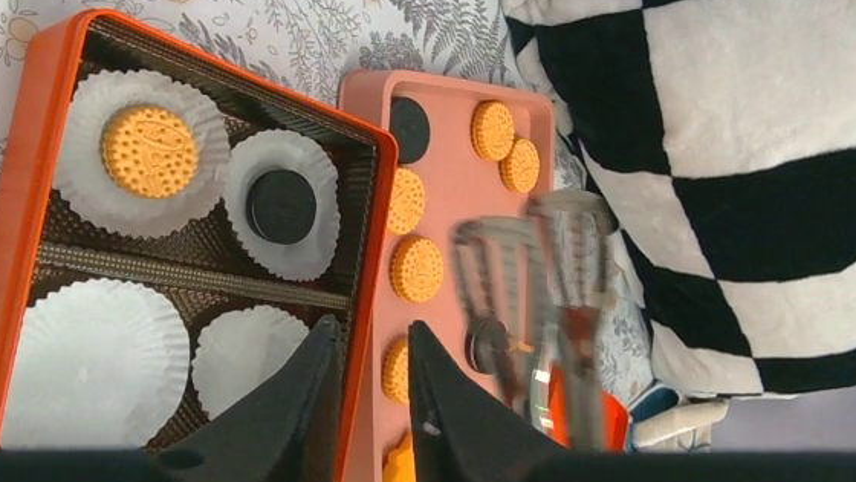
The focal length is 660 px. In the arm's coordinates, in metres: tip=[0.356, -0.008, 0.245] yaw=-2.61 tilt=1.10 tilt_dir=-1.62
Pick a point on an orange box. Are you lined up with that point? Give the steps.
Orange box: pixel (17, 221)
Spot straight below the gripper: (36, 274)
Error right in the image ≈ -0.013 m
Error up in the image ≈ 0.024 m
Image right, in the arm's axes = (cos(yaw), sin(yaw)) = (cos(-2.61), sin(-2.61)) = (-0.862, -0.507)
Image up, in the arm's axes = (-sin(yaw), cos(yaw)) = (0.507, -0.862)
Move = error right × image right + error up × image up = -0.013 × (-0.862, -0.507) + 0.024 × (0.507, -0.862) = (0.023, -0.014) m
New position = tip + move = (0.356, -0.008) + (0.023, -0.014) = (0.379, -0.022) m
Length of the move = √(0.023² + (-0.014)²) = 0.027 m
Lined up (within 0.02 m)? 0.027 ≥ 0.02, so no
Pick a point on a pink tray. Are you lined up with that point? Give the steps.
Pink tray: pixel (453, 198)
Spot straight below the gripper: (36, 274)
Error right in the image ≈ 0.311 m
Error up in the image ≈ 0.041 m
Image right, in the arm's axes = (cos(yaw), sin(yaw)) = (cos(-2.61), sin(-2.61)) = (-0.862, -0.507)
Image up, in the arm's axes = (-sin(yaw), cos(yaw)) = (0.507, -0.862)
Move = error right × image right + error up × image up = 0.311 × (-0.862, -0.507) + 0.041 × (0.507, -0.862) = (-0.247, -0.193) m
New position = tip + move = (0.356, -0.008) + (-0.247, -0.193) = (0.109, -0.201) m
Length of the move = √((-0.247)² + (-0.193)²) = 0.313 m
Lined up (within 0.02 m)? 0.313 ≥ 0.02, so no
